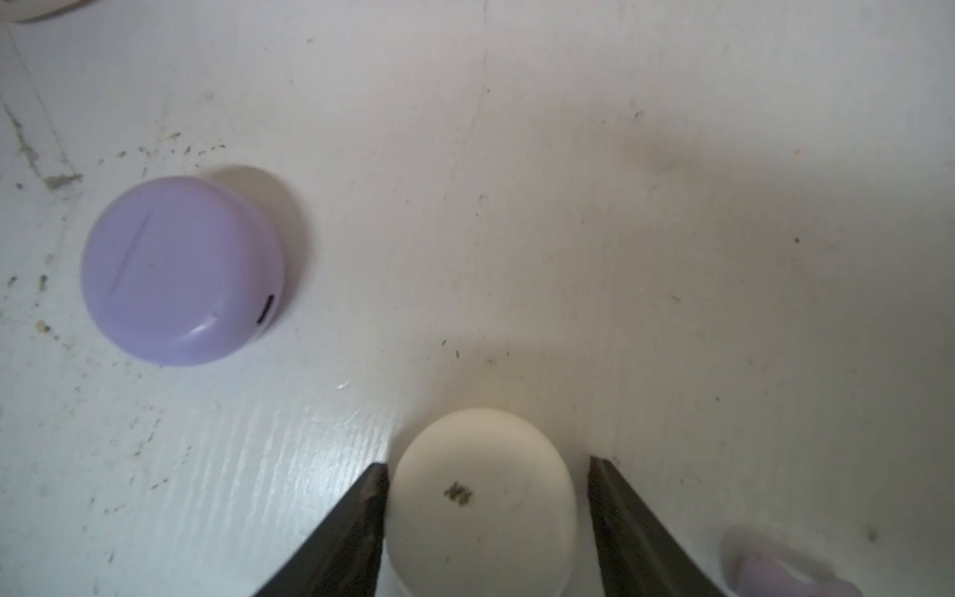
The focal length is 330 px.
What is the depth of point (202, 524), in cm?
9.9
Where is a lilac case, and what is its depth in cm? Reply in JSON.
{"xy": [181, 268], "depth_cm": 8.6}
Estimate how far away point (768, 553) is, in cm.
9.3
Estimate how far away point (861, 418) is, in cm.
9.5
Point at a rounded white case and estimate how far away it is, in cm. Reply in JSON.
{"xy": [481, 507], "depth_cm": 7.9}
